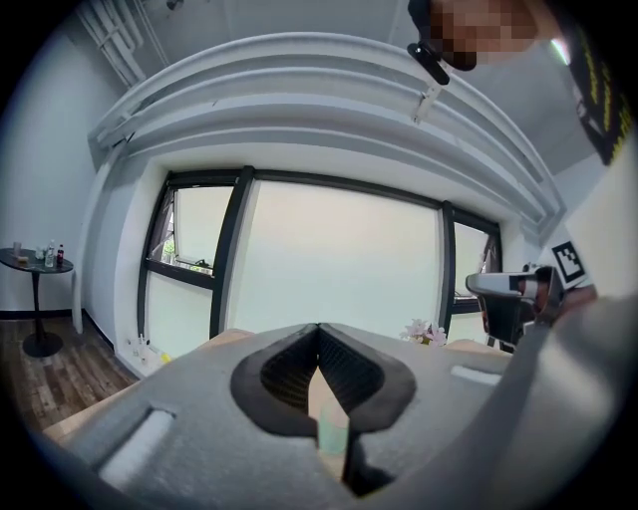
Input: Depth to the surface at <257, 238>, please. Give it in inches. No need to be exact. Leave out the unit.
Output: 41
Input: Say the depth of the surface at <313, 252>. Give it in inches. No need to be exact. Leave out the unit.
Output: 41
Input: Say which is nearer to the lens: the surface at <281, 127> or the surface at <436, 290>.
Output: surface at <281, 127>
